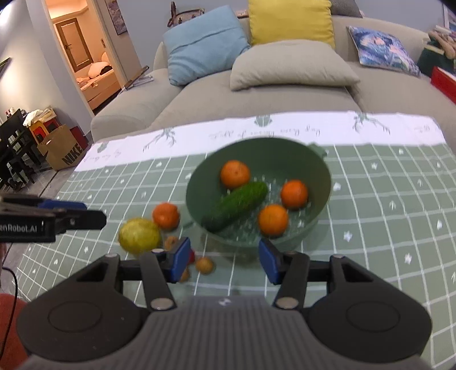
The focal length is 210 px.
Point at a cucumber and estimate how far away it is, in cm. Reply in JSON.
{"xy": [236, 206], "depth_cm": 27.1}
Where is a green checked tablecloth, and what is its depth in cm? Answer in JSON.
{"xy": [384, 213], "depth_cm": 27.0}
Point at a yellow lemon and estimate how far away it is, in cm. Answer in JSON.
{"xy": [139, 235], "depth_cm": 29.2}
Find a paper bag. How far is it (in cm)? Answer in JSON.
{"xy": [63, 151], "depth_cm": 152.2}
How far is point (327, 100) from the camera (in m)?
0.55
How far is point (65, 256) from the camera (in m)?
0.36
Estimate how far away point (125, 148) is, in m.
0.62
